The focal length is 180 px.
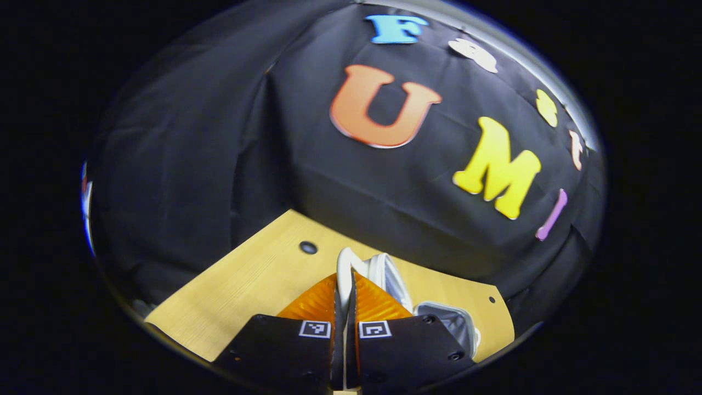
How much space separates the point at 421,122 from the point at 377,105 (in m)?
0.136

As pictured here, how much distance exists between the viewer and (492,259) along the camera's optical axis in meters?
0.503

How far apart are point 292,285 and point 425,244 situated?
44.0 centimetres

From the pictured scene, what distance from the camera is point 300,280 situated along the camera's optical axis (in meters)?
0.321

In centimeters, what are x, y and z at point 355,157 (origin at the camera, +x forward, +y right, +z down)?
(48.3, 1.6, -13.6)

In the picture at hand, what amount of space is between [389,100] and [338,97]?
0.491 feet

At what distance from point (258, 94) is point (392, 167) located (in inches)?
18.98

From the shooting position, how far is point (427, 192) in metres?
0.479

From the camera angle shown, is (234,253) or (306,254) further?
(306,254)

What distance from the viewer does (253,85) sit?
343 mm

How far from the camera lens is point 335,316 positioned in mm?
74

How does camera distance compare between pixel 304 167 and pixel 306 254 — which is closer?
pixel 306 254

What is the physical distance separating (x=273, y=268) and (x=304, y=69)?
60.7 cm

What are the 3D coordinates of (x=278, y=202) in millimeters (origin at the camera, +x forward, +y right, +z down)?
(570, -249, 13)

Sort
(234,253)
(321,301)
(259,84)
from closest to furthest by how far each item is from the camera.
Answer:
(321,301)
(234,253)
(259,84)

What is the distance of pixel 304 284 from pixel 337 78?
630 millimetres

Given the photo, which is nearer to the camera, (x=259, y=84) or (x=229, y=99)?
(x=229, y=99)

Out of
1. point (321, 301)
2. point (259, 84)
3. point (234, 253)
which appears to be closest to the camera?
point (321, 301)

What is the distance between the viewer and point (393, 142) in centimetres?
45.4

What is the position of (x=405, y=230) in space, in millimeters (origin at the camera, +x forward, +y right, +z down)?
(530, 177, 114)

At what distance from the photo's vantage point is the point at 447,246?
52.2 centimetres

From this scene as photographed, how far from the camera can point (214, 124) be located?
1.052 ft

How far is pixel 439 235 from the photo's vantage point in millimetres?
513
